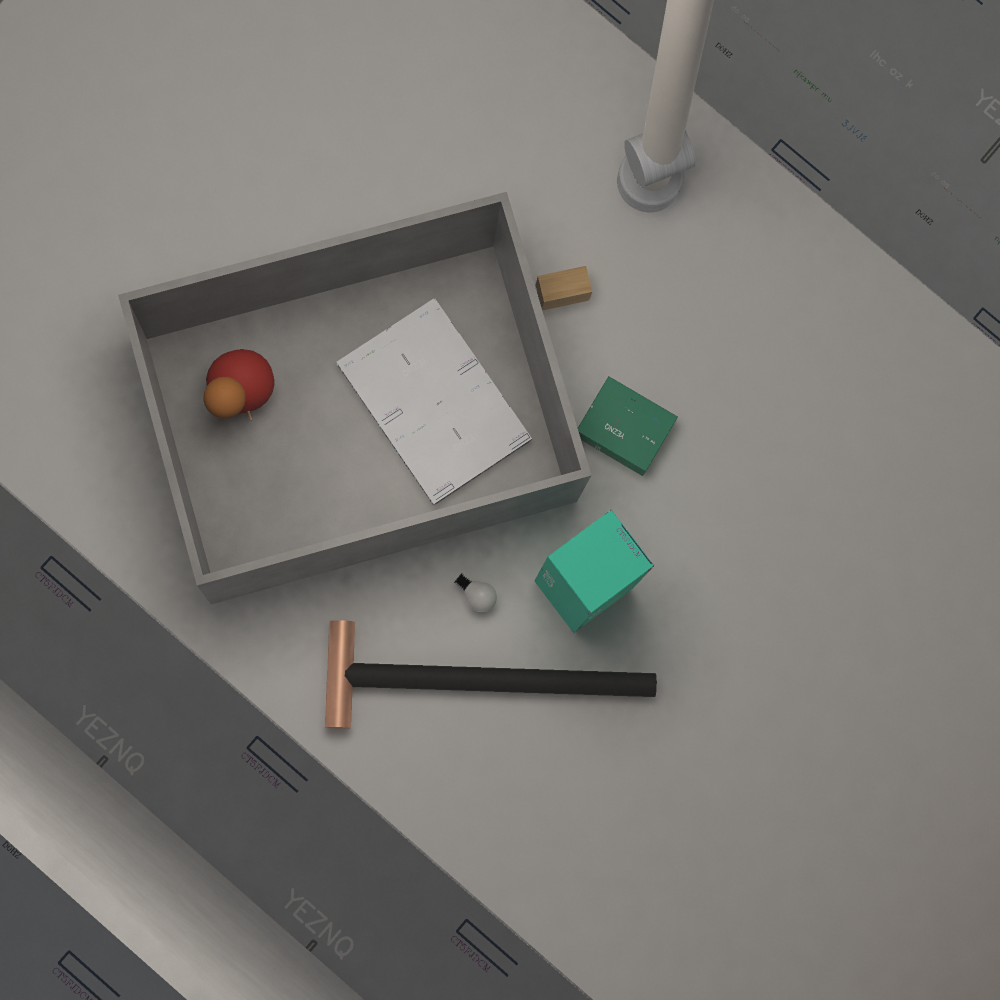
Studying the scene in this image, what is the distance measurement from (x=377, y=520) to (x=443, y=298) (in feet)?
0.823

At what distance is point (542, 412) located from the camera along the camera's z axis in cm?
231.7

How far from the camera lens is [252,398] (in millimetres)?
2245

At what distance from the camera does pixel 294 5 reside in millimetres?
2377

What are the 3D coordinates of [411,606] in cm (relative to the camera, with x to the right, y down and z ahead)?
(-9.3, 11.2, 228.1)

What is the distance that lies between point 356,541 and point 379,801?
0.984 ft

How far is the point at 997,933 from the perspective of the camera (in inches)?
88.91

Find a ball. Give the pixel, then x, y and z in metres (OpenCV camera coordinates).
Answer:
(224, 397), at (-0.279, -0.104, 2.197)

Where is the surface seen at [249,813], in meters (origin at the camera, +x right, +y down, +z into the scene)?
(-0.355, 0.445, 3.082)

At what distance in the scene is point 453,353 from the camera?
2.310m

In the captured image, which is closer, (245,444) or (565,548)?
(565,548)

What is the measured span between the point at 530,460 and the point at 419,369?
0.152 m

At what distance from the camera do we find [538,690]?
2254 millimetres

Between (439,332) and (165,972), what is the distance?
792mm

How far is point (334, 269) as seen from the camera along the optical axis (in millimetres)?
2250

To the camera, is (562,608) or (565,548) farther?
(562,608)

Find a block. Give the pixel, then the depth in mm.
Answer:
(563, 288), 2304 mm

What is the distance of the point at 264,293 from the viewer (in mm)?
2263
